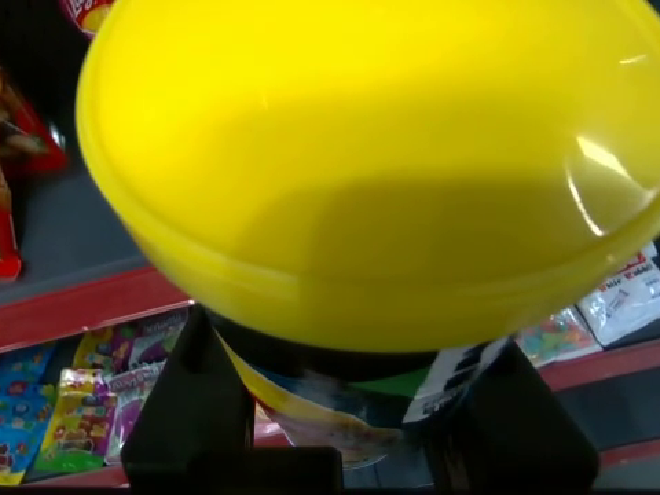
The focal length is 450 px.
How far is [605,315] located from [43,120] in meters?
0.754

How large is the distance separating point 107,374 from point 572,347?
0.717m

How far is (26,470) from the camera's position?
0.660 metres

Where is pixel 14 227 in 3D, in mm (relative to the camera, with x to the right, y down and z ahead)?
(-288, -18, 387)

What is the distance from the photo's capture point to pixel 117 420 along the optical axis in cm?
65.5

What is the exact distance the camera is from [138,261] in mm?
324

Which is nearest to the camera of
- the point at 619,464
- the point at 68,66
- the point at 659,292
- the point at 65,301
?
the point at 65,301

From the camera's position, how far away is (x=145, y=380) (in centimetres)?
67.7

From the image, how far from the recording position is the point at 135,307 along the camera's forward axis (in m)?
0.332

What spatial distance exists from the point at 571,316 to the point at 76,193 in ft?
2.133

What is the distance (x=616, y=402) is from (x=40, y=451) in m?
1.100

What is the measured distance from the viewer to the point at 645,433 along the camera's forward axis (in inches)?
36.53

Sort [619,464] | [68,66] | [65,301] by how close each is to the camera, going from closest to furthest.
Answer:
[65,301] < [68,66] < [619,464]

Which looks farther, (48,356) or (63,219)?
(48,356)

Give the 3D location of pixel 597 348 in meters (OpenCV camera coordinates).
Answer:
(0.372, 0.142, 0.642)

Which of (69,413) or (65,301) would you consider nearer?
(65,301)

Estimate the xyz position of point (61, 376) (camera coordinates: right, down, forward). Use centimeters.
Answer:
(-46.0, 22.1, 72.7)

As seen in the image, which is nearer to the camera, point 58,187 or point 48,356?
point 58,187

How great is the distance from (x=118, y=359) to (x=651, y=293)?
0.828 meters

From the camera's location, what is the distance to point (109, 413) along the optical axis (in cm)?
68.5

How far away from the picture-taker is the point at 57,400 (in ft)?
2.336

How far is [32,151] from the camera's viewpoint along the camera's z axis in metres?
0.434

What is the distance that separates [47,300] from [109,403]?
1.449ft
